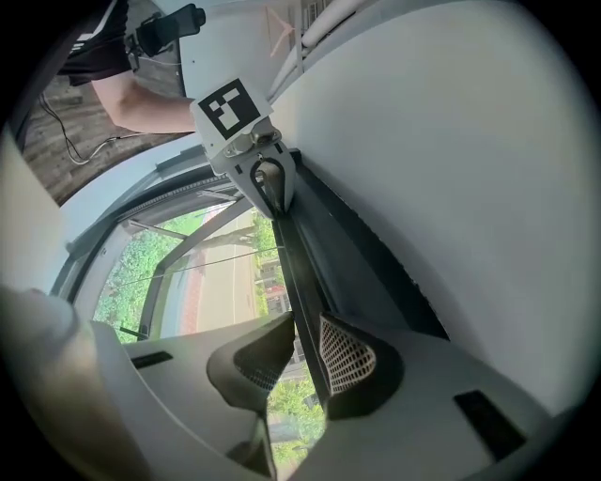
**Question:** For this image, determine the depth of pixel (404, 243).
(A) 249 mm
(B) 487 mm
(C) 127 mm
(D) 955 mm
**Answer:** C

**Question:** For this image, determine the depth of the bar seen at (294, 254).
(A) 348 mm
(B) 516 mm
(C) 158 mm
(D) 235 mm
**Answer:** C

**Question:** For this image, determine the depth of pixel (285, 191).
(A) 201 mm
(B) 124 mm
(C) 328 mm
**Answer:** A

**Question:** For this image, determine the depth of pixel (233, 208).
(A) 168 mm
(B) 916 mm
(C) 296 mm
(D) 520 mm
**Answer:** D

